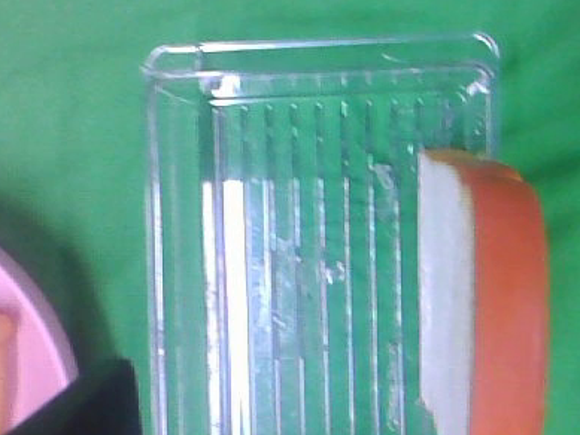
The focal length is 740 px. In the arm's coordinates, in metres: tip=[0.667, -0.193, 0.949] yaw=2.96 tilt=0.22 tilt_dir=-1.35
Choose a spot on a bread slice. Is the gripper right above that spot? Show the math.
Bread slice: pixel (483, 270)
Spot straight below the gripper: (384, 205)
Gap right in the picture ≈ 0.029 m
Gap up in the picture ≈ 0.004 m
Picture right, in the arm's axes = (cos(yaw), sin(yaw)) = (cos(2.96), sin(2.96)) = (-0.984, 0.181)
Picture up, in the arm's axes = (-sin(yaw), cos(yaw)) = (-0.181, -0.984)
Move = gap right * picture right + gap up * picture up = 0.029 * (-0.984, 0.181) + 0.004 * (-0.181, -0.984) = (-0.029, 0.001) m
Goal = tip + move = (0.667, -0.193) + (-0.029, 0.001) = (0.638, -0.192) m
Distance to move = sqrt((-0.029)^2 + 0.001^2) = 0.029 m
Lined up (within 0.02 m)? 0.029 >= 0.02, so no
